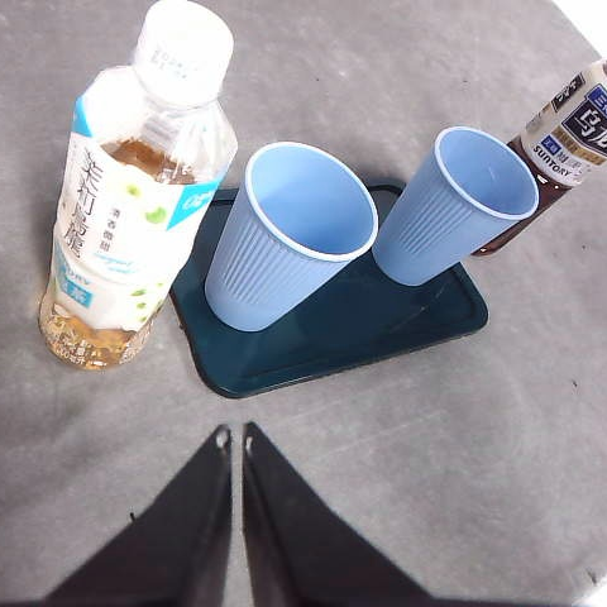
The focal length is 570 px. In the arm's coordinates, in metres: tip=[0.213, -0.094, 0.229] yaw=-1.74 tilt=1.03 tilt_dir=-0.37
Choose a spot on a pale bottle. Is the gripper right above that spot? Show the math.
Pale bottle: at (129, 201)
Where the gripper would land: (108, 606)
Gap right in the picture ≈ -0.029 m (as if seen from straight overhead; perspective puts the point's pixel right of the landing spot)
Gap up in the picture ≈ 0.108 m
Picture right, in the arm's axes = (cos(yaw), sin(yaw)) = (cos(-1.74), sin(-1.74)) = (-0.168, -0.986)
Picture up, in the arm's axes = (-sin(yaw), cos(yaw)) = (0.986, -0.168)
Move = gap right * picture right + gap up * picture up = -0.029 * (-0.168, -0.986) + 0.108 * (0.986, -0.168) = (0.111, 0.010) m
Goal = tip + move = (0.213, -0.094) + (0.111, 0.010) = (0.324, -0.084) m
Distance to move = sqrt(0.111^2 + 0.010^2) = 0.111 m
Lined up (within 0.02 m)? 0.111 >= 0.02, so no
